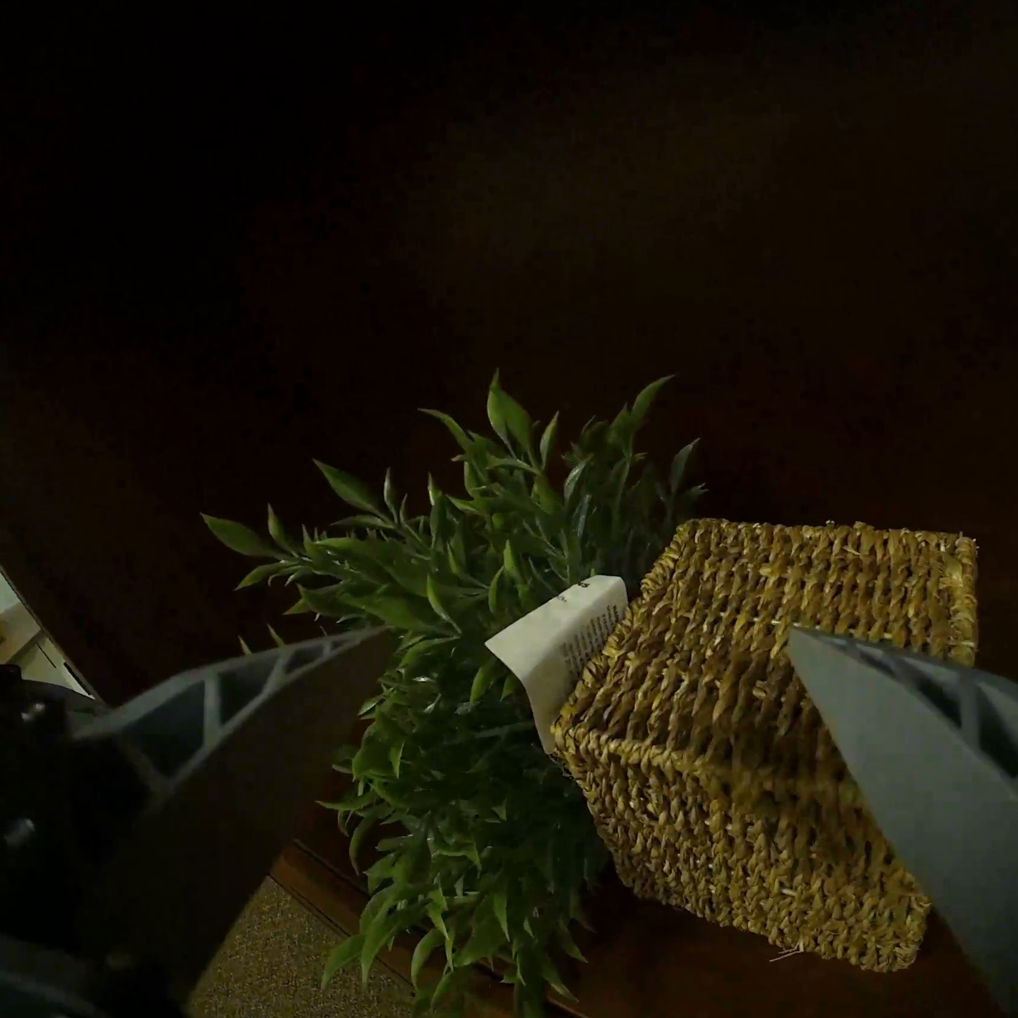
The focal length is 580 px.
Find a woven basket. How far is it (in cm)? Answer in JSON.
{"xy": [697, 746], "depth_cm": 16.1}
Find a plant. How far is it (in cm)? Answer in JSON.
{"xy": [490, 861], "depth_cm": 18.7}
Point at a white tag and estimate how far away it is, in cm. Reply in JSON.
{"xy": [548, 648], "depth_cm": 19.6}
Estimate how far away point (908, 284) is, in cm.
26.7
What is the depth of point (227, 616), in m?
0.47
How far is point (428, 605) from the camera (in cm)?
21.9
